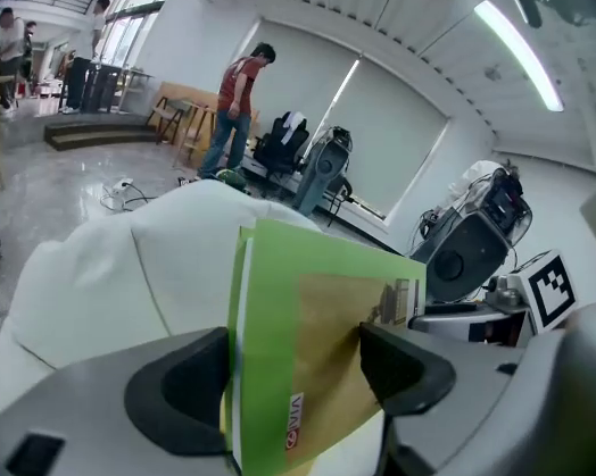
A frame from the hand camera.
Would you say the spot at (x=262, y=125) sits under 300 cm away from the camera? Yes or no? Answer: Yes.
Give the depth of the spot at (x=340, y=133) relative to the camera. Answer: Roughly 170 cm.
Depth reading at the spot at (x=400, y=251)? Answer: Roughly 273 cm.
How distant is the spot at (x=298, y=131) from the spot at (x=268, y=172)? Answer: Roughly 68 cm.
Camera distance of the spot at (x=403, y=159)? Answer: Roughly 223 cm.
